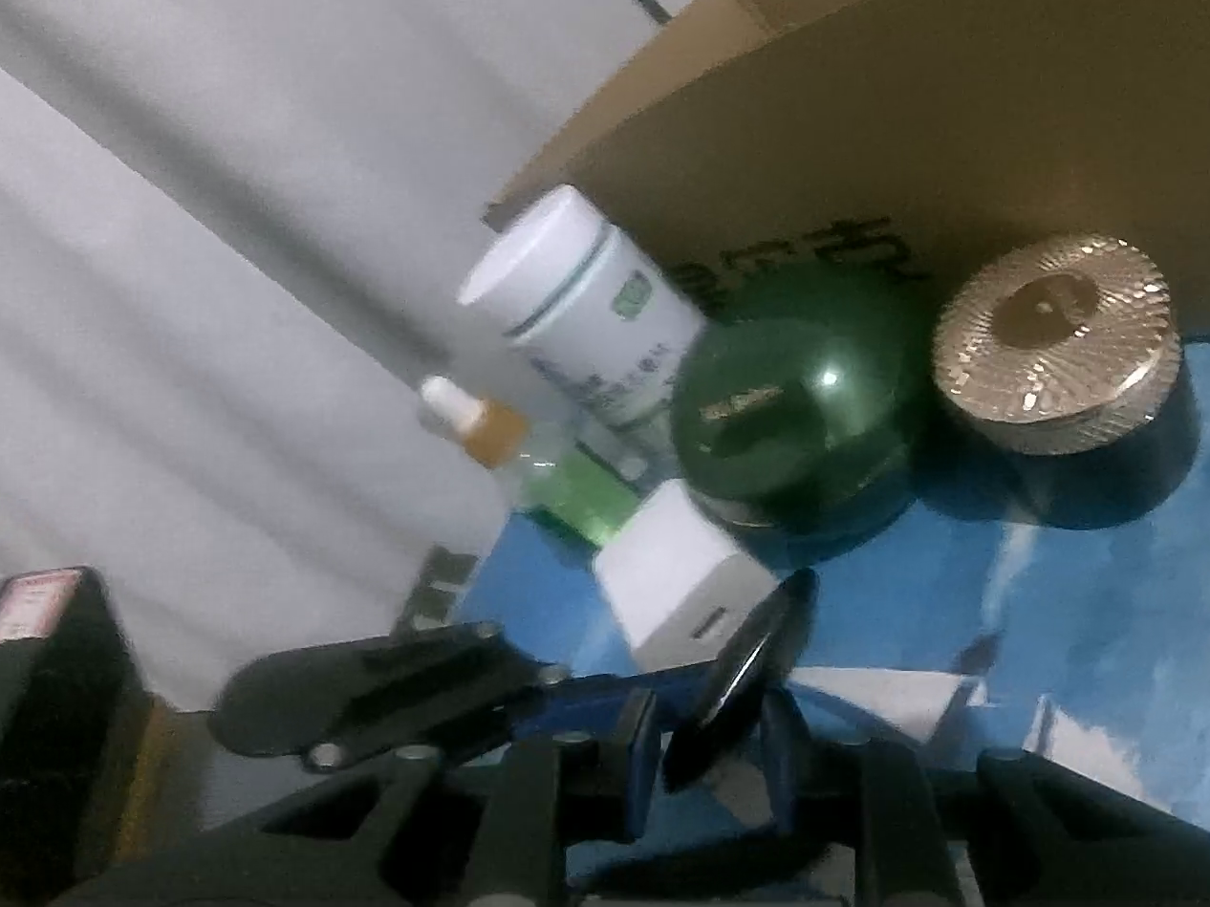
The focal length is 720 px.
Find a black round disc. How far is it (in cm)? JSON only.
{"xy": [743, 670], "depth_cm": 13.2}
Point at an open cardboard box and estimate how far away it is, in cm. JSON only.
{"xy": [1052, 102], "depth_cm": 11.9}
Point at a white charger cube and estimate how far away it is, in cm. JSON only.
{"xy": [680, 585], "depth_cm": 19.6}
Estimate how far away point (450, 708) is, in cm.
16.7
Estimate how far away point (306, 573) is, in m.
1.04
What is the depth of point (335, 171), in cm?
86.4
